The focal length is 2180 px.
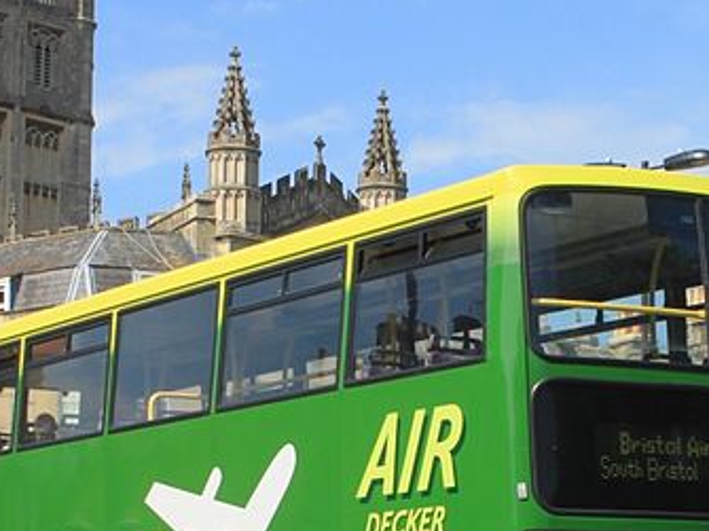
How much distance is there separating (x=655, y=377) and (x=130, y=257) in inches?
2304

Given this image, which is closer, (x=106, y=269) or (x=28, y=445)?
(x=28, y=445)

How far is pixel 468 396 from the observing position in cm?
1195

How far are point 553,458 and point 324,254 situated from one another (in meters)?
2.55

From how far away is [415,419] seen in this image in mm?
12390

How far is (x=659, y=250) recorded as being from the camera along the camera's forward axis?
1249cm

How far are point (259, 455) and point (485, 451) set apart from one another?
2.44 meters

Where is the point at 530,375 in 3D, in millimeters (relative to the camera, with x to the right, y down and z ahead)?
(934, 586, 11594)

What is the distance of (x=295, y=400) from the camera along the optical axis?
44.3ft

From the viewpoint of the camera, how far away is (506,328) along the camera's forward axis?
11.7m

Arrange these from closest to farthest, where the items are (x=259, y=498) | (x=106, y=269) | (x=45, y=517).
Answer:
1. (x=259, y=498)
2. (x=45, y=517)
3. (x=106, y=269)

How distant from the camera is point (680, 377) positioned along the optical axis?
39.4 feet

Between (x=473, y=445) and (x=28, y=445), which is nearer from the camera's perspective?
(x=473, y=445)

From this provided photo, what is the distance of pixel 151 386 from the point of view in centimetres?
1520

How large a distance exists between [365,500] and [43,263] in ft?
187

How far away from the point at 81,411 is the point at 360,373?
12.1 feet

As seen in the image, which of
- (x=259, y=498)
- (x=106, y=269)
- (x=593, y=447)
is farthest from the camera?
(x=106, y=269)

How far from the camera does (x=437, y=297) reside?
1244 cm

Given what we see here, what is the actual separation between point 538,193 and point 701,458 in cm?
171

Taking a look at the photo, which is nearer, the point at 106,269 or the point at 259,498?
the point at 259,498

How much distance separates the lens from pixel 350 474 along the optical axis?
42.2 feet

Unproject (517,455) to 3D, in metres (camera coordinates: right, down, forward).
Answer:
(0.86, 1.00, 11.47)

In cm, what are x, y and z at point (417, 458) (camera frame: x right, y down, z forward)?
(36, 109, 1228)
